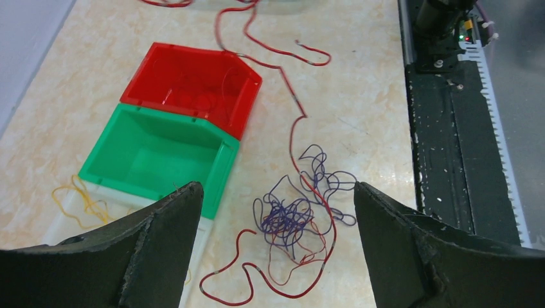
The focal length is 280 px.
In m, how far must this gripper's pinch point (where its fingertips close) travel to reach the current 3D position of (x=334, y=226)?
0.265

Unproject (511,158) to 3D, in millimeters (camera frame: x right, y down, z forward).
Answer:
(344, 6, 403)

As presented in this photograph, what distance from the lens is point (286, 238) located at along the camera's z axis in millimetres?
386

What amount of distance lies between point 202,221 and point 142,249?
29.0cm

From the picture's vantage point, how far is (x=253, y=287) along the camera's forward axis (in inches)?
14.39

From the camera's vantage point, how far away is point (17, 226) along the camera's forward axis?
16.63 inches

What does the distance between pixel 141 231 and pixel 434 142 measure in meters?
0.442

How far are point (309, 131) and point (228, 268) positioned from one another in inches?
9.32

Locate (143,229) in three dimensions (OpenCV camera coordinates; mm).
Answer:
(-42, 24, 87)

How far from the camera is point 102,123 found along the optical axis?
48.6 cm

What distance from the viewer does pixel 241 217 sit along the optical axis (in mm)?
403

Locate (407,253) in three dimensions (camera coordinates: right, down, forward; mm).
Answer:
(41, 31, 87)

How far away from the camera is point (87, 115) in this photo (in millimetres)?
496

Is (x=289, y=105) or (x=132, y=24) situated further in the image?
(x=132, y=24)

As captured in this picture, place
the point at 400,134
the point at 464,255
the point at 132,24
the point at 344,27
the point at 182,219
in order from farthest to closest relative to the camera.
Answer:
the point at 132,24 → the point at 344,27 → the point at 400,134 → the point at 182,219 → the point at 464,255

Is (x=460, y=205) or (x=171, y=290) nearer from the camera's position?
(x=171, y=290)

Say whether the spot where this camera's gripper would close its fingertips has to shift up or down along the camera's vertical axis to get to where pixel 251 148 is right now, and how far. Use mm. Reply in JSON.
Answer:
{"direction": "up", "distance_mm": 28}

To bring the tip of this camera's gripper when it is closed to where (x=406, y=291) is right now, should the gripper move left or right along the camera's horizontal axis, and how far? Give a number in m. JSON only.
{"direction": "right", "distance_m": 0.041}

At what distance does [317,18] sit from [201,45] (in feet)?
0.766

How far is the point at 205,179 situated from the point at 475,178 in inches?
15.51

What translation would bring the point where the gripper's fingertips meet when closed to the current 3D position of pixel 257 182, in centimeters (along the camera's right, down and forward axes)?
(-3.0, 2.4, 27.3)

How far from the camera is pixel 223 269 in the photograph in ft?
1.235

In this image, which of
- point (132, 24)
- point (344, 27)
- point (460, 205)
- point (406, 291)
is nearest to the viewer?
point (406, 291)

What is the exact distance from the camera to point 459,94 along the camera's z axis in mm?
446

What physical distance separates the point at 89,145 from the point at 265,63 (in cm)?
33.9

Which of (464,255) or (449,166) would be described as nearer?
(464,255)

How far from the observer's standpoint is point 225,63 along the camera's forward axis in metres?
0.436
